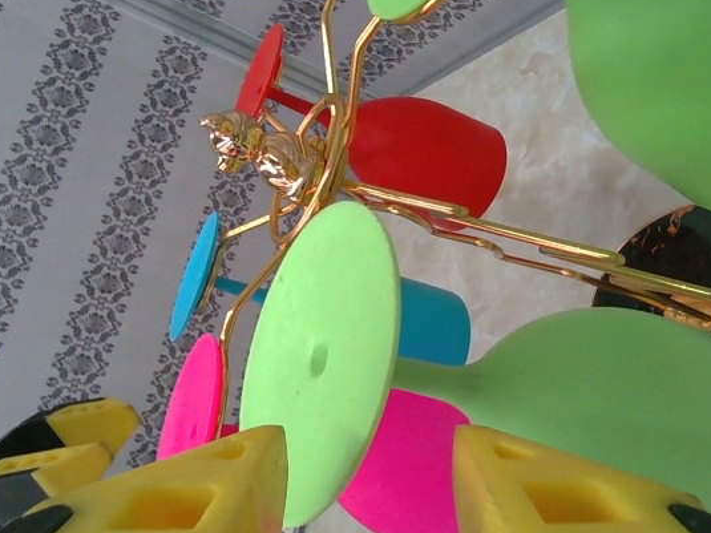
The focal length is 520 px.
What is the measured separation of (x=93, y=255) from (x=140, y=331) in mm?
130

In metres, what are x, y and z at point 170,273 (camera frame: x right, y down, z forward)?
(-0.285, 0.010, 0.813)

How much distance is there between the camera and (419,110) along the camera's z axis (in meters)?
0.34

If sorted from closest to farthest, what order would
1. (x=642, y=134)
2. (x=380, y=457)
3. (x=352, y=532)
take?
(x=642, y=134) → (x=380, y=457) → (x=352, y=532)

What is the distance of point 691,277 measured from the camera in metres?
0.34

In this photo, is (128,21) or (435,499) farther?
(128,21)

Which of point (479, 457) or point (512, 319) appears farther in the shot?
point (512, 319)

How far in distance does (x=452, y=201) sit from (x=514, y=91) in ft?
1.03

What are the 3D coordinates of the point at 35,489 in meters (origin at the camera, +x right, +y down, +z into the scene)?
(-0.183, 0.128, 0.304)

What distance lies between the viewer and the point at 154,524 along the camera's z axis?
0.07 metres

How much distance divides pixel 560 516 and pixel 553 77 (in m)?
0.55

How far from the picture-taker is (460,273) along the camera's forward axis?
592 millimetres

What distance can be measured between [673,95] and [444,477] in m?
0.18

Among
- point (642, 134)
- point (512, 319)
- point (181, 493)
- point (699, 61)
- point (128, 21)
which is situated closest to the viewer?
point (181, 493)

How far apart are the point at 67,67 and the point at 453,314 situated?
71.0 centimetres

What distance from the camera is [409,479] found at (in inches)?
9.18

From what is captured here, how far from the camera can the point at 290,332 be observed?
0.15 meters

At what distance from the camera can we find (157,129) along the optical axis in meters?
0.81

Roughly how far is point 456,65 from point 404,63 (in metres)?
0.10

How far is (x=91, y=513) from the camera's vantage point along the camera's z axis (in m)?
0.06

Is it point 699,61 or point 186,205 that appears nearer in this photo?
point 699,61

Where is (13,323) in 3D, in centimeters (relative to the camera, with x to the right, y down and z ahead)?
(-46.5, 7.8, 71.9)

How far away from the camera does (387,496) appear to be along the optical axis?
0.771 feet
